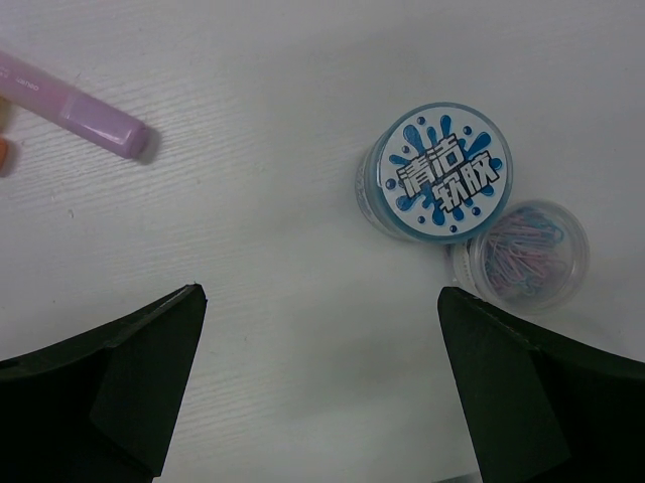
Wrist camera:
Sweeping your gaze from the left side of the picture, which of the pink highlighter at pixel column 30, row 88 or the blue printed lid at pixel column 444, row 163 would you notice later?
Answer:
The blue printed lid.
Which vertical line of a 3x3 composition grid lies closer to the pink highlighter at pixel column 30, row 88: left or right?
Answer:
Left.
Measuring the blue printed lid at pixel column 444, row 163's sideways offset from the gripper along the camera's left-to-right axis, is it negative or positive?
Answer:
Positive.
